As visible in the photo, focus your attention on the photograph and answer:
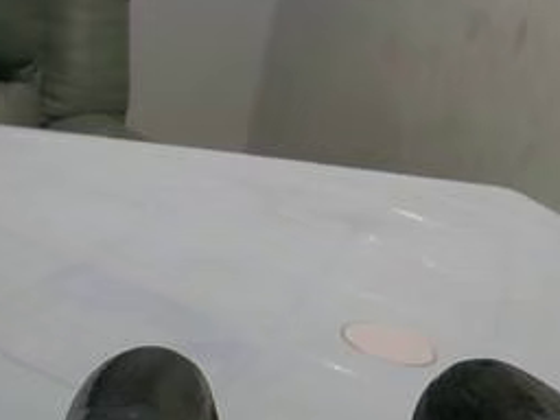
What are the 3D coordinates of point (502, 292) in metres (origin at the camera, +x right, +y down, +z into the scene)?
(0.145, 0.055, 0.584)

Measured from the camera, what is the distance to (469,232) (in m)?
0.724

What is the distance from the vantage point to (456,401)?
0.091 metres

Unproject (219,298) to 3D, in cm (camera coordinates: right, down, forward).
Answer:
(-3.1, 4.7, 46.5)

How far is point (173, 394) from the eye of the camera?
85 millimetres

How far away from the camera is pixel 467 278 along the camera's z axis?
1.954ft

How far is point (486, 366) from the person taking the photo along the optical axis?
0.093 m

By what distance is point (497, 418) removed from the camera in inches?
3.25

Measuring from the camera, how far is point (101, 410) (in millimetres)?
79

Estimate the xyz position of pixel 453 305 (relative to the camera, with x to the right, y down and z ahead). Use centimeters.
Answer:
(10.5, 5.8, 53.7)

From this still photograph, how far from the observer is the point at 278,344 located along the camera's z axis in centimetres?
42.2

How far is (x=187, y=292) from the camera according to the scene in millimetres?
466
